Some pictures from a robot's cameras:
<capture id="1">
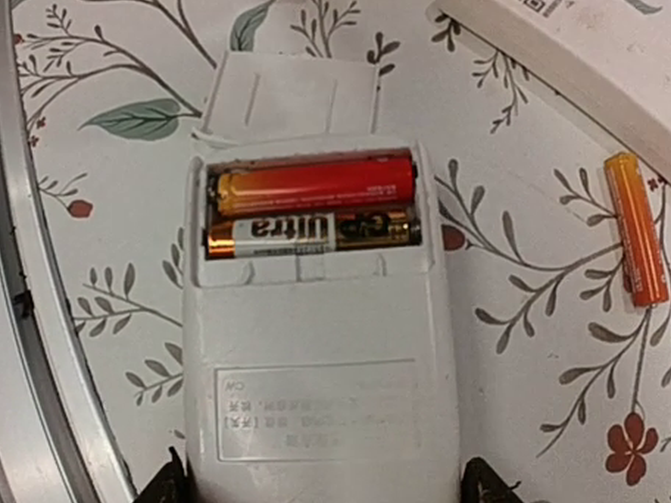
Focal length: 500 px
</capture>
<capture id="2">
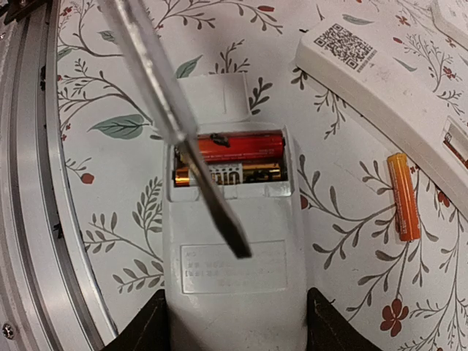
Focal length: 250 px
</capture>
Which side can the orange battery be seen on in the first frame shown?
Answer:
right
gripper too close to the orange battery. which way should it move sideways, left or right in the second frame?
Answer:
left
